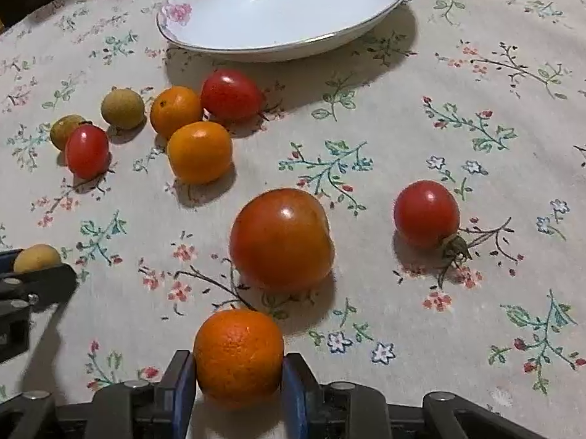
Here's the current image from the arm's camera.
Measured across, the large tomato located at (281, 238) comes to 0.042 meters.
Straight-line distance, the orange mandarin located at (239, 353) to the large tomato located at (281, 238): 0.051 meters.
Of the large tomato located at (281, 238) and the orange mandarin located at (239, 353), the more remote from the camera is the large tomato.
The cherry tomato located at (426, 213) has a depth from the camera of 0.173 meters.
